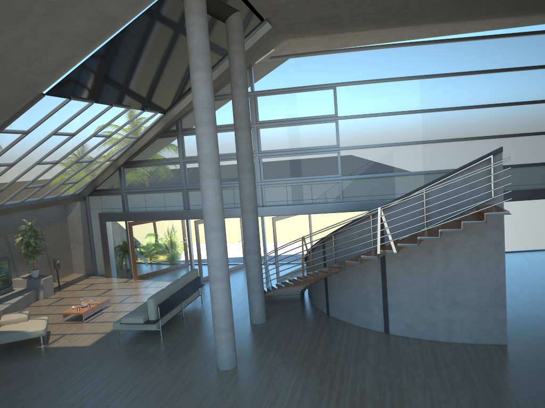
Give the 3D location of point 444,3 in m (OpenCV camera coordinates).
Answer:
(4.12, -4.82, 11.33)

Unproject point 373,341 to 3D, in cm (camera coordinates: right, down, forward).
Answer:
(199, 272, 932)

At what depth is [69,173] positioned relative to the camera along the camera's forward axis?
44.9ft

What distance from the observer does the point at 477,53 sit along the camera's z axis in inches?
530

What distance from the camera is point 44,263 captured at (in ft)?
52.7

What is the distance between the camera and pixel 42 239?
14768mm

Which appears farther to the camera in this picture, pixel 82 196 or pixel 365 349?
pixel 82 196

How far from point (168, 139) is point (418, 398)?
11047 millimetres

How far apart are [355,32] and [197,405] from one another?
10.7 m

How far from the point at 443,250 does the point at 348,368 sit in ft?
9.22

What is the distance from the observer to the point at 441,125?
1367 cm

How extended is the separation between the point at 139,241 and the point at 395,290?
948cm

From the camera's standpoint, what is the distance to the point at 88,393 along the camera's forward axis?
8025 millimetres

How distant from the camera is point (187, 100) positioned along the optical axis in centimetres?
1340

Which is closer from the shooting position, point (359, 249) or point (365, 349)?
point (365, 349)

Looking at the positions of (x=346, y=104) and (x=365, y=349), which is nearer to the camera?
(x=365, y=349)

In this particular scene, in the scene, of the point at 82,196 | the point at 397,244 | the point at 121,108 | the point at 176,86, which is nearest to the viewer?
the point at 397,244

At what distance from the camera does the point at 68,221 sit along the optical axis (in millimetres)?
17314

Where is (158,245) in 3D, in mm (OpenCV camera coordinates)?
(-3975, 1436, 16434)

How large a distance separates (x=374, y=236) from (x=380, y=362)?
246 cm

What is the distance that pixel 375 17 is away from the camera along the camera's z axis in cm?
1207

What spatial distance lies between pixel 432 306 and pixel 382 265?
120 centimetres

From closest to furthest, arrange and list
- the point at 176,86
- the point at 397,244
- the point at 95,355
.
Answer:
the point at 397,244 < the point at 95,355 < the point at 176,86
